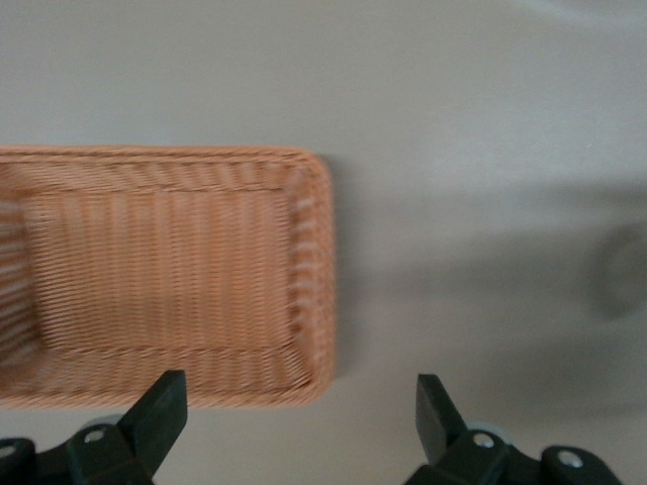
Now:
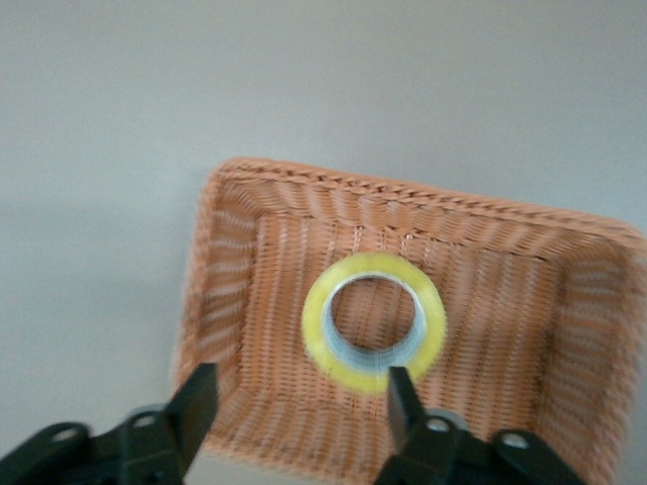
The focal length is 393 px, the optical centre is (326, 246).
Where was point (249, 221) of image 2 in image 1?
[11, 204]
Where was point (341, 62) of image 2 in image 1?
[67, 41]
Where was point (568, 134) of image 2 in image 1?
[280, 80]
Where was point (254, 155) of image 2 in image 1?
[7, 141]
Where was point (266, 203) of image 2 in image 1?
[27, 184]
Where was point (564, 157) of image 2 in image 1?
[281, 100]
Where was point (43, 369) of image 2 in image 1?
out of view
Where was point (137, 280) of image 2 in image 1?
out of view
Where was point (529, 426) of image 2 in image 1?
[298, 329]
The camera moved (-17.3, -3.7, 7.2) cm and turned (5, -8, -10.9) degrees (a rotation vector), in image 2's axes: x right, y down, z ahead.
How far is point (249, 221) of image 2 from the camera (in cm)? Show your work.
In image 1: (11, 204)
Lens distortion: small
With the camera's turn undone = (11, 204) rotated by (-5, 8, 10.9) degrees = (104, 193)
Parallax in x = 104 - 249 = -145 px
Pixels from centre = 104 - 326 = -222 px
Depth = (focal length * move right - pixels from centre * move ahead) / parallax = (393 * (-17.3) - (-222) * 7.2) / (-145) = (-6798.9 - (-1598.4)) / (-145) = -5200.5 / (-145) = 35.9 cm
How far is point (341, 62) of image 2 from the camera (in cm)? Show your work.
In image 1: (67, 41)
Lens distortion: small
With the camera's turn undone = (67, 41) rotated by (-5, 8, 10.9) degrees = (182, 60)
Parallax in x = 182 - 341 = -159 px
Pixels from centre = 182 - 326 = -144 px
Depth = (focal length * move right - pixels from centre * move ahead) / parallax = (393 * (-17.3) - (-144) * 7.2) / (-159) = (-6798.9 - (-1036.8)) / (-159) = -5762.1 / (-159) = 36.2 cm
